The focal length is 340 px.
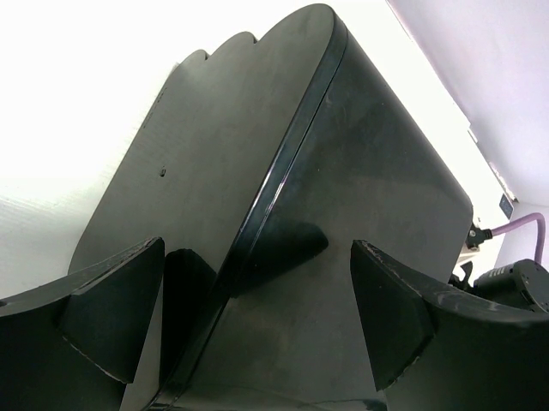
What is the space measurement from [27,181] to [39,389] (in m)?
0.20

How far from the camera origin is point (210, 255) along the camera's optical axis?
0.12 m

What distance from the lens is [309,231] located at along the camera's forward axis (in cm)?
14.0

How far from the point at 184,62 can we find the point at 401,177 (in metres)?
0.19

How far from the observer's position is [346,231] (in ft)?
0.51

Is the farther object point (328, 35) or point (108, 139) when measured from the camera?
point (108, 139)

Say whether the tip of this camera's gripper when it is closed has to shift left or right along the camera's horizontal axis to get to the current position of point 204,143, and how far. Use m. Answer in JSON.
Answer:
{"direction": "left", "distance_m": 0.026}

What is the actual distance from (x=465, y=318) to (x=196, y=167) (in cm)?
13.0

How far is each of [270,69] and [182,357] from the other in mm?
123

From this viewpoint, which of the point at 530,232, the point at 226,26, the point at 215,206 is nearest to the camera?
the point at 215,206

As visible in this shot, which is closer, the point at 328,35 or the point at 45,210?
the point at 328,35

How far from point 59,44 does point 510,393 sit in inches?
11.31

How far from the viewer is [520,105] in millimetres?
546

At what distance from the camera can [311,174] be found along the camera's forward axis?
13.5 cm

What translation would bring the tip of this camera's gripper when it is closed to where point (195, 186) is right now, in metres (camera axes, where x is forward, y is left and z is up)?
(0.007, 0.028, 0.027)

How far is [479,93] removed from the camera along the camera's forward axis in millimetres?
559

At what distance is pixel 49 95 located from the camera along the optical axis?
0.748ft

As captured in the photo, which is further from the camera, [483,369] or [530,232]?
[530,232]

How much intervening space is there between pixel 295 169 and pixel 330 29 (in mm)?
58

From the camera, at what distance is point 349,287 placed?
0.17 meters

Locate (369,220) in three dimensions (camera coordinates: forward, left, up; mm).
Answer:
(164, -49, -6)

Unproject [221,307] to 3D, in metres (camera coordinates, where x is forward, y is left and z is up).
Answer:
(0.120, 0.017, -0.035)

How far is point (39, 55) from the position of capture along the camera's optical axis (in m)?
0.22

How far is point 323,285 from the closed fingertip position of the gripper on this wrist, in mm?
36

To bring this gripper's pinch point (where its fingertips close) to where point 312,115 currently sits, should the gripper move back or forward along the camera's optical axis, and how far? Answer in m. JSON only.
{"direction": "back", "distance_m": 0.020}

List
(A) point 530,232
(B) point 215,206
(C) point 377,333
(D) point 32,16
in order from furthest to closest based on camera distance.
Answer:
(A) point 530,232 > (D) point 32,16 > (B) point 215,206 > (C) point 377,333

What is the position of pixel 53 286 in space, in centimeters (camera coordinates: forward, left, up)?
(9.0, 5.8, -2.1)
